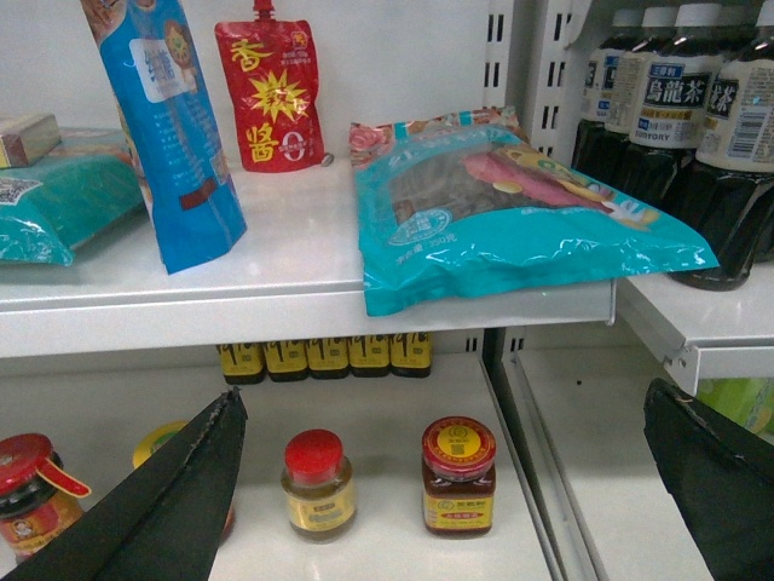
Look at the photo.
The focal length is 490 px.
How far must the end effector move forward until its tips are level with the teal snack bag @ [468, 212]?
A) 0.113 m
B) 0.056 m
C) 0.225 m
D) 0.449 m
C) 0.225 m
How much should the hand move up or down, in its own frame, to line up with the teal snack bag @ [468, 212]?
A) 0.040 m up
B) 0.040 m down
B) 0.040 m down
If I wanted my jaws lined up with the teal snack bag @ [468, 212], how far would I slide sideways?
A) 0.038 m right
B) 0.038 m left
A) 0.038 m right
